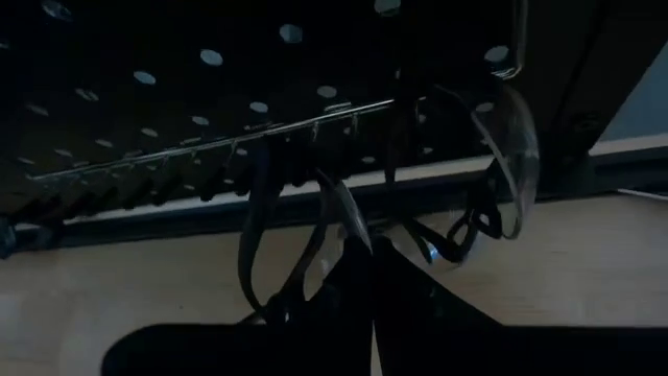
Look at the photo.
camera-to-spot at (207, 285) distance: 27.6 cm
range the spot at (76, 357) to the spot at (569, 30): 41.3 cm
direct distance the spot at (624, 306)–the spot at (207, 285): 27.7 cm
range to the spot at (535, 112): 14.2 cm
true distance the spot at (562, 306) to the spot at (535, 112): 11.7 cm
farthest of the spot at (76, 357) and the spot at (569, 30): the spot at (76, 357)
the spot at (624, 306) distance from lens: 17.9 cm
